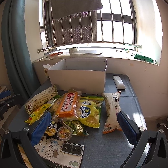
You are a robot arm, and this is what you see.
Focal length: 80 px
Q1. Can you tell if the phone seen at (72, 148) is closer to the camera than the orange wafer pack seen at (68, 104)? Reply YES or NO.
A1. YES.

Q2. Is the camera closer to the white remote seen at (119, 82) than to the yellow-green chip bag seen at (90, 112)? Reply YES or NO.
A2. NO.

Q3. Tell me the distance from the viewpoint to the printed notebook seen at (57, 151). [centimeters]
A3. Around 15.0 cm.

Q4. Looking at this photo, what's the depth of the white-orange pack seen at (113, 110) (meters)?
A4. That's 0.220 m.

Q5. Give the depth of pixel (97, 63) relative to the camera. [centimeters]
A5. Estimated at 48.9 cm.

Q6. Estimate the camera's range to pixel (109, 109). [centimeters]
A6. Pixel (109, 109) sits about 22.6 cm away.

